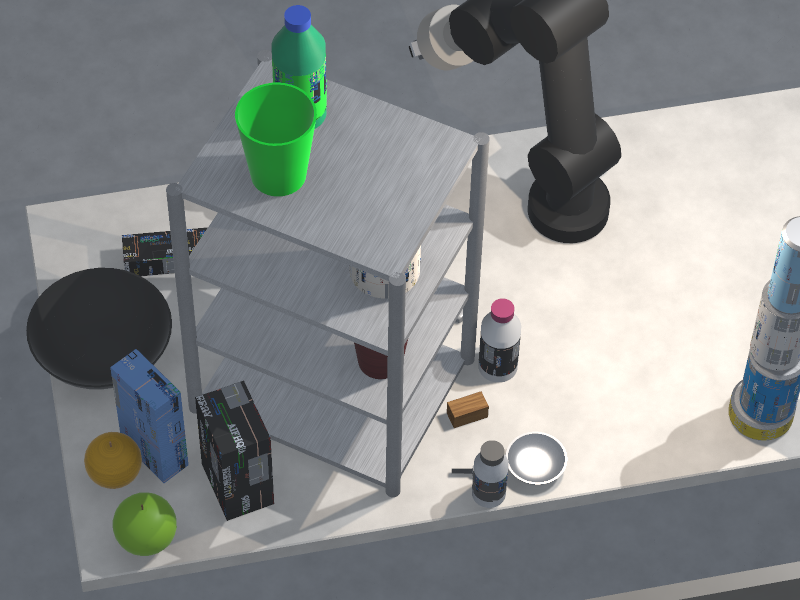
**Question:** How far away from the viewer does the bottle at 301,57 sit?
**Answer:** 2.79 meters

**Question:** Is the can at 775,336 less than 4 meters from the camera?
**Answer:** yes

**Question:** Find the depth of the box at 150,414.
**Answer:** 3.04 meters

